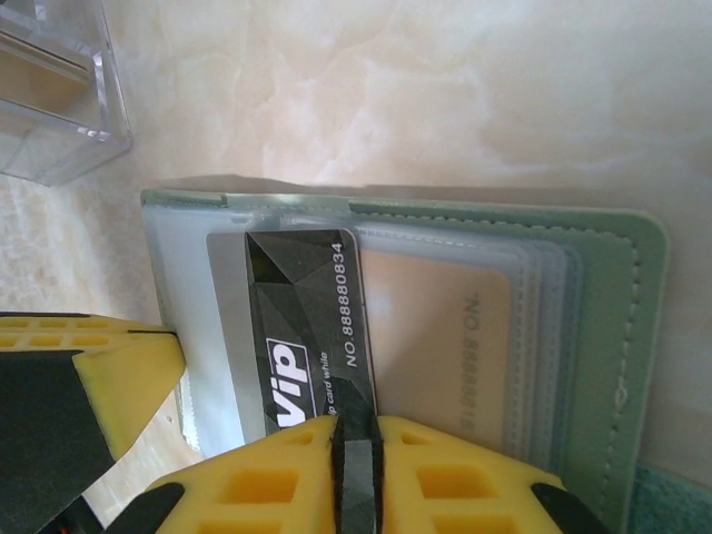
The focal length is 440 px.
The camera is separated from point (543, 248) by 2.7 in.
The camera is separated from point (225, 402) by 5.6 in.
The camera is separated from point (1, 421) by 4.4 in.
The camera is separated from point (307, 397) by 4.3 in.
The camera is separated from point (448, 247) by 3.1 in.
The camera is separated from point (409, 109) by 3.3 in.
